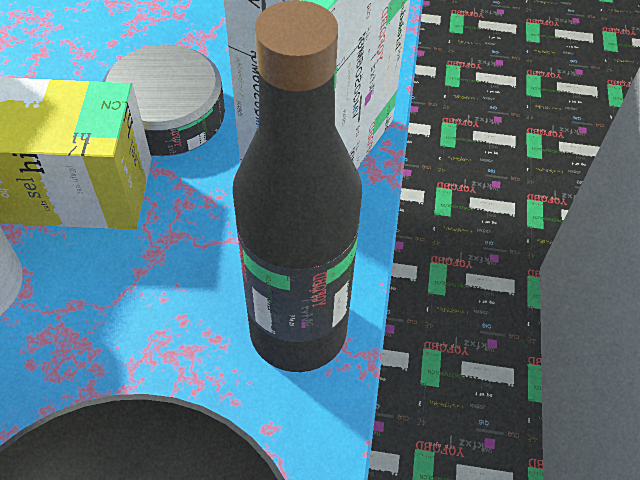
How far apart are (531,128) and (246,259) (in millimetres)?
1570

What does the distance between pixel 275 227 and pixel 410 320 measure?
1209 mm

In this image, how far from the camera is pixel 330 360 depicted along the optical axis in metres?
0.446

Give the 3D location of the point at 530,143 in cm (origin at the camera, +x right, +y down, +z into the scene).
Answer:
(50.1, -23.0, 178.1)

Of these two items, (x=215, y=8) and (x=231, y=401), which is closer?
(x=231, y=401)

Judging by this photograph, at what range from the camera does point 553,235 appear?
163.2 cm

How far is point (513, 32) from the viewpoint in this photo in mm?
2004

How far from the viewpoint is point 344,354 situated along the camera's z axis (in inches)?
17.71

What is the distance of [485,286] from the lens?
5.102ft

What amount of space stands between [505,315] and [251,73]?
119.4 cm

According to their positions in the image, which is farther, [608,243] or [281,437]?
[608,243]

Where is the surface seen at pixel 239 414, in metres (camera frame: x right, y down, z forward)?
(-0.046, 0.100, 0.427)

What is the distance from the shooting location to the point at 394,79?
0.515m

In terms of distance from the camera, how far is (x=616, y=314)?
3.507 feet

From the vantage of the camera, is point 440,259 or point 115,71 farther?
point 440,259

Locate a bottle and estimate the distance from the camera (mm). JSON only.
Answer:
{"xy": [297, 195], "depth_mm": 314}

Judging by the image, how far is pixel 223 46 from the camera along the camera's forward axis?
0.600 metres

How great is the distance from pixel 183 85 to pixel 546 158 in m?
1.384
